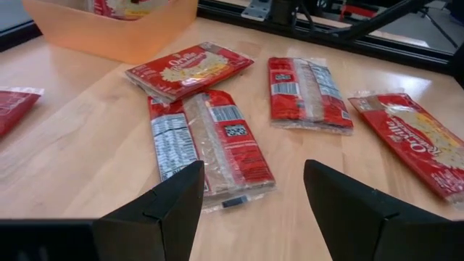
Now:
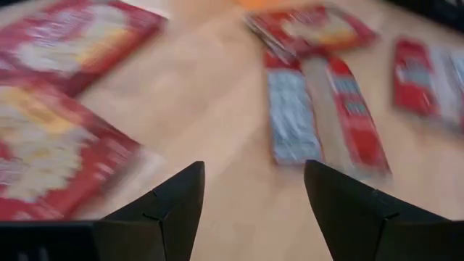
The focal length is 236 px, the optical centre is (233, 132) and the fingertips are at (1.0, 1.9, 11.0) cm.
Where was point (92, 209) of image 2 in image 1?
out of view
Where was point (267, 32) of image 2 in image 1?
[146, 83]
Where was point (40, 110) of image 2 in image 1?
out of view
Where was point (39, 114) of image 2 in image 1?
out of view
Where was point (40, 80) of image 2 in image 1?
out of view
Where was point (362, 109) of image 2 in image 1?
[243, 130]
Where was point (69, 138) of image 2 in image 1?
out of view
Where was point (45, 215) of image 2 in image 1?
out of view
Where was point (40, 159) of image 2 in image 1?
out of view
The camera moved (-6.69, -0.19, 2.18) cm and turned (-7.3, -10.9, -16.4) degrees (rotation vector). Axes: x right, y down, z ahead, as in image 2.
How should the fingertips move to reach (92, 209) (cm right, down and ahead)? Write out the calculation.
Same point in image 1: out of view, so can't triangulate
Estimated depth ~ 15.2 cm
Right of the camera = (x - centre x) * depth / focal length = (92 - 233) * 15.2 / 236 = -9.1 cm
Down from the camera = (y - centre y) * depth / focal length = (209 - 132) * 15.2 / 236 = 5.0 cm
From the fingertips = (right, down, depth) - fingertips = (-9.1, 5.0, 15.2) - (1.0, 1.9, 11.0) = (-10.1, 3.1, 4.2) cm
If I closed now, would that point be between the fingertips? no
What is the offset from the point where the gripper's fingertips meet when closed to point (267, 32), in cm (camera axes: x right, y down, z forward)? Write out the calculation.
Same point in image 1: (146, 83)
Lens distortion: small
Without the rotation = (146, 83) rotated by (7.3, 10.9, 16.4) degrees = (212, 37)
Disparity in x = 212 - 267 = -55 px
Pixels from centre = 212 - 233 = -21 px
Depth = (focal length * move right - pixels from centre * move ahead) / disparity = (236 * (-6.69) - (-21) * 2.18) / (-55) = (-1578.84 - (-45.78)) / (-55) = -1533.06 / (-55) = 27.9 cm
Right of the camera = (x - centre x) * depth / focal length = (267 - 233) * 27.9 / 236 = 4.0 cm
Down from the camera = (y - centre y) * depth / focal length = (32 - 132) * 27.9 / 236 = -11.8 cm
From the fingertips = (right, down, depth) - fingertips = (4.0, -11.8, 27.9) - (1.0, 1.9, 11.0) = (3.0, -13.7, 16.9) cm
If I closed now, would that point be between the fingertips? no
